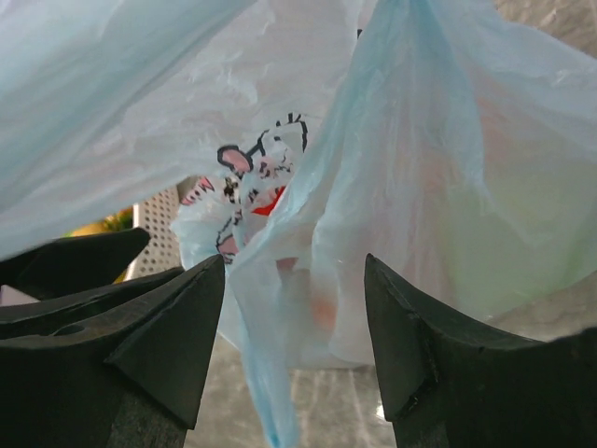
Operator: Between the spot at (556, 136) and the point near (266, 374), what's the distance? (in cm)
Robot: Measured point to point, the spot at (556, 136) and the point near (266, 374) are 26.4 cm apart.
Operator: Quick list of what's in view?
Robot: thin plastic bags, dark gripper fingers, perforated container, grey surface
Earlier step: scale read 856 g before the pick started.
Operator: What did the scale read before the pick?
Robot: The scale read 856 g.
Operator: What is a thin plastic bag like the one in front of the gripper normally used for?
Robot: It's normally used for carrying groceries or other small items.
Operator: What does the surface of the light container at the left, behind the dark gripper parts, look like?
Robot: perforated with small holes
